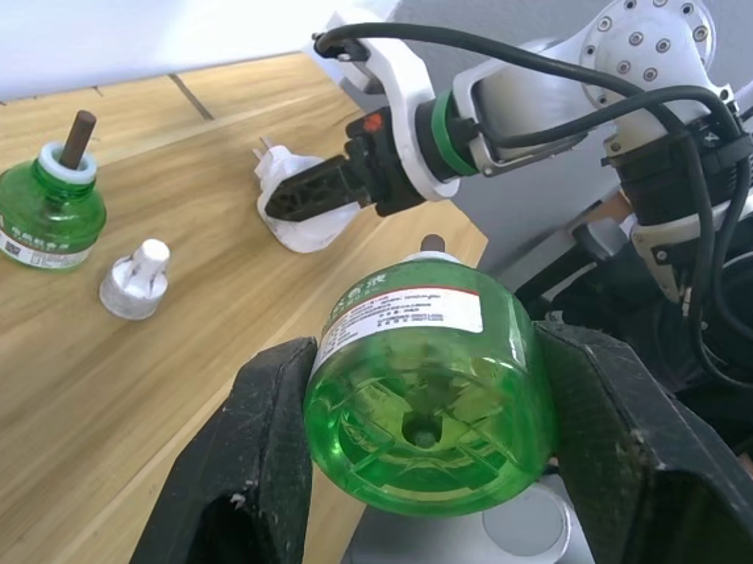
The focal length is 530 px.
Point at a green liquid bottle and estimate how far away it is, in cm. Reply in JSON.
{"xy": [425, 395], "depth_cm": 8.2}
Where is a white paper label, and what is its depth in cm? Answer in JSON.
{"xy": [406, 309], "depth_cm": 8.7}
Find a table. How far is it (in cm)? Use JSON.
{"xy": [121, 381], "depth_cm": 24.2}
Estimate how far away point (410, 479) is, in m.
0.092
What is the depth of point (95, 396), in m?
0.232
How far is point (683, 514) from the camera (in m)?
0.059
